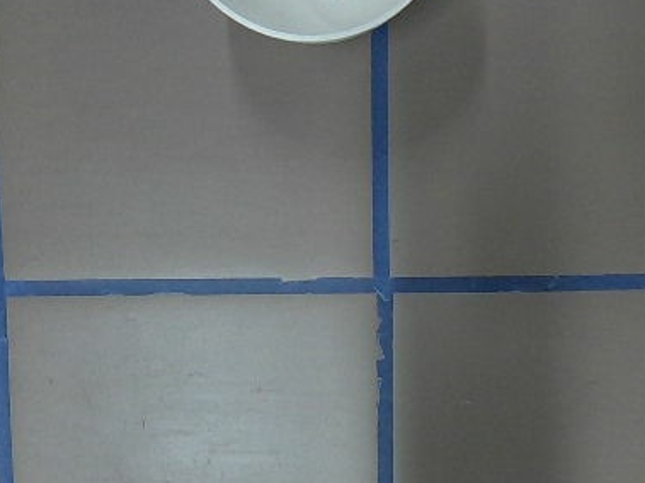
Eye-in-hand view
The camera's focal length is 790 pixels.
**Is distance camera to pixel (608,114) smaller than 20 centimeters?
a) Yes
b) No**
b) No

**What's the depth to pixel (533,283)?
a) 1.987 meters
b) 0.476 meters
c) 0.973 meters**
b) 0.476 meters

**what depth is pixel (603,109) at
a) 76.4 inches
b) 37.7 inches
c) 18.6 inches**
c) 18.6 inches

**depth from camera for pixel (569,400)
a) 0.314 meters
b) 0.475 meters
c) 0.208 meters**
b) 0.475 meters

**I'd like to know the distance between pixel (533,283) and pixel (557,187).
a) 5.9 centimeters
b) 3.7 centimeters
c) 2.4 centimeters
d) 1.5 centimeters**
a) 5.9 centimeters

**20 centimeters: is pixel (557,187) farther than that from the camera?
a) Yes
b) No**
a) Yes

